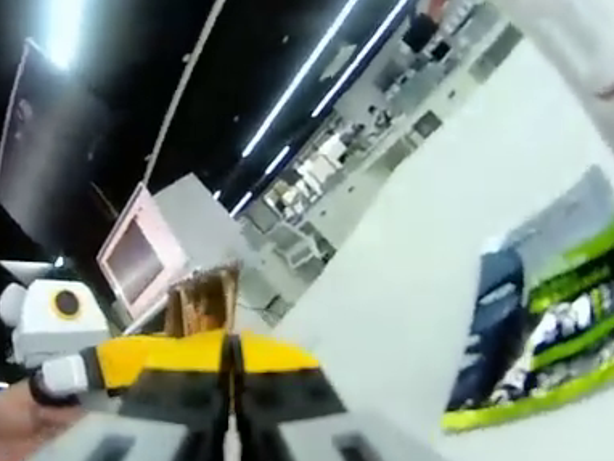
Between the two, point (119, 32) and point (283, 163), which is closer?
point (119, 32)

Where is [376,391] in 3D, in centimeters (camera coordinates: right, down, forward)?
(5.8, 12.1, 23.2)

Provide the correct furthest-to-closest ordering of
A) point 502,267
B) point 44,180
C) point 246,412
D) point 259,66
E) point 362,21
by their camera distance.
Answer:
point 362,21, point 259,66, point 44,180, point 502,267, point 246,412

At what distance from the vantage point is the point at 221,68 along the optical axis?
3.431m

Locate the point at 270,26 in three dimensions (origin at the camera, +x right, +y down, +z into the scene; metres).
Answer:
(-0.316, -2.319, 3.348)

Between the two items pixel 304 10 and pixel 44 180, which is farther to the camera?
pixel 304 10

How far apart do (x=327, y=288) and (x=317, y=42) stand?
4.622 meters

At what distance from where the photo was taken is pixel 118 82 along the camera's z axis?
2409 millimetres

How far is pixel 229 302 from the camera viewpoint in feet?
0.469

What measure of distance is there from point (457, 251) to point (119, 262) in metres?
0.814

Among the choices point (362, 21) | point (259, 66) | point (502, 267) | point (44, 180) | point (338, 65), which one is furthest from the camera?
point (338, 65)

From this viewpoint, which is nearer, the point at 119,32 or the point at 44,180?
the point at 44,180

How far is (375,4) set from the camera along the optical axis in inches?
172.27

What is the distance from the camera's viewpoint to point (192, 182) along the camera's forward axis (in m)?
5.026

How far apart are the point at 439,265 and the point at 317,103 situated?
18.248 ft

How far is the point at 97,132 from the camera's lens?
59.4cm

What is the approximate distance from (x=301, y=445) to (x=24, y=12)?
235.6 cm

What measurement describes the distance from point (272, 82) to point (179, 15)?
2.343 metres

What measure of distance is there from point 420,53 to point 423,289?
5187mm

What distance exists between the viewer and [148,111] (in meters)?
3.107

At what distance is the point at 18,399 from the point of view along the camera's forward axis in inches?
6.13

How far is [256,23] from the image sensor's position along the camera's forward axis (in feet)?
10.298

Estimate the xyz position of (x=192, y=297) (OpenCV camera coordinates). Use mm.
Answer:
(-54, 34, 156)
